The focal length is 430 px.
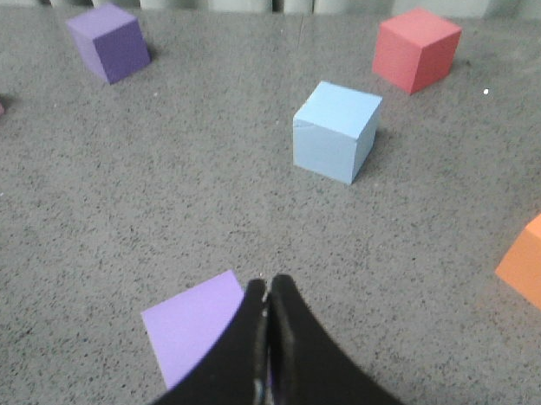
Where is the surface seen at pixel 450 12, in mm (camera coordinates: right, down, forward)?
(243, -257, 577)

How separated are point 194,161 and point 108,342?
0.184 meters

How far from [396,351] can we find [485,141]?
0.788ft

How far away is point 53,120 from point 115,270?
0.719 feet

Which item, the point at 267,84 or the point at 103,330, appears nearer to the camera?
the point at 103,330

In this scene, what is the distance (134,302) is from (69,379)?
65mm

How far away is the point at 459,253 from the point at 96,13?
0.464m

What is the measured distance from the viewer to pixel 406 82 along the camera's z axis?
18.47 inches

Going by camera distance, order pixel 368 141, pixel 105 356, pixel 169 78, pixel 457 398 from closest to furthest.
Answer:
pixel 457 398
pixel 105 356
pixel 368 141
pixel 169 78

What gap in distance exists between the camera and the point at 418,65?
1.457ft

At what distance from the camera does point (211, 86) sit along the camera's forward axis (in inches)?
19.57

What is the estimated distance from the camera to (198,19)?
0.593m

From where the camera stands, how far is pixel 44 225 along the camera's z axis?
38.1cm

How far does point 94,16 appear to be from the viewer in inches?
19.36

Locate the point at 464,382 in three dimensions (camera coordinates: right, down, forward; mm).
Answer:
(128, 119, 287)

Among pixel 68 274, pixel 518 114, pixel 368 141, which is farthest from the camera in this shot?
pixel 518 114

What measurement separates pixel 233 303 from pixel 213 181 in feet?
0.551

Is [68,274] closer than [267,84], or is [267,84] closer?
[68,274]

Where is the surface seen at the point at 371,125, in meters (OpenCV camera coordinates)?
(0.090, -0.069, 0.381)

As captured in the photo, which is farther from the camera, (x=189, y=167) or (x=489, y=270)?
(x=189, y=167)

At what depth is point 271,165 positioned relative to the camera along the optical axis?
416mm

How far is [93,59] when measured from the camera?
0.494 m

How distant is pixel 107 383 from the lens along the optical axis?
11.65 inches
